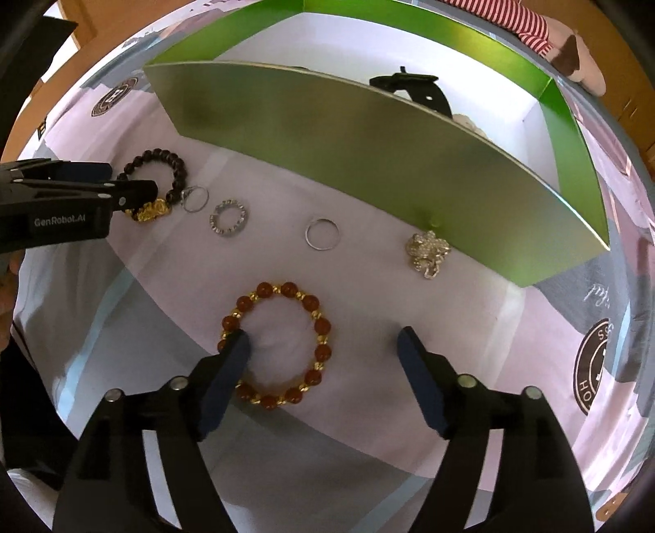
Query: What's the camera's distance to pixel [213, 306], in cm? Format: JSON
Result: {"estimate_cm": 11.9}
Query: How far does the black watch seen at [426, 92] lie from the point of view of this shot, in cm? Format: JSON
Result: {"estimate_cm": 7.7}
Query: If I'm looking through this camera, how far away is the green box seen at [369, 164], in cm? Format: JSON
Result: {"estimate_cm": 10.6}
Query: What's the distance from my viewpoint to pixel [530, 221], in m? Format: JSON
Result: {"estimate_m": 0.079}
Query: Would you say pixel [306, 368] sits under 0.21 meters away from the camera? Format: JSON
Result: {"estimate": true}
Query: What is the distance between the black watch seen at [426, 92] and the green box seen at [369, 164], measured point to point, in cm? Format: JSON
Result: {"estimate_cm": 4.3}
